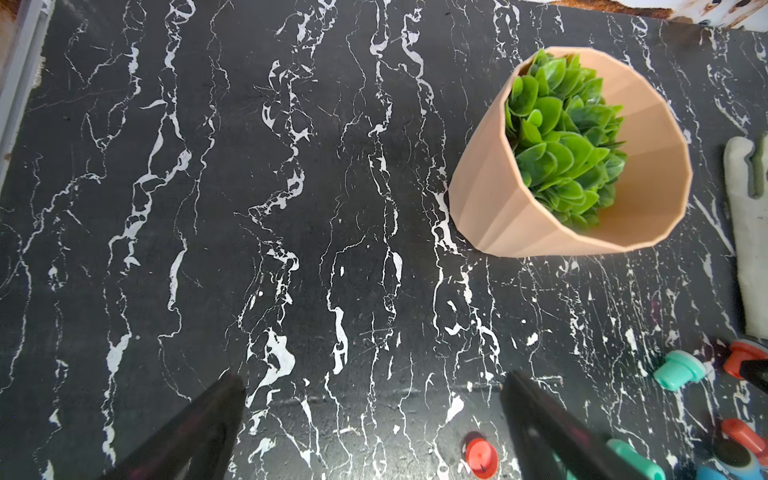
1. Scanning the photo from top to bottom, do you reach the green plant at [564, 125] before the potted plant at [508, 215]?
yes
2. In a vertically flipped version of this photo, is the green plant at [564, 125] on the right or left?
right
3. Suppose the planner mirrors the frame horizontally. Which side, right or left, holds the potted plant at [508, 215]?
left
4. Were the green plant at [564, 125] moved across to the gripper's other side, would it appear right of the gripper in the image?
no
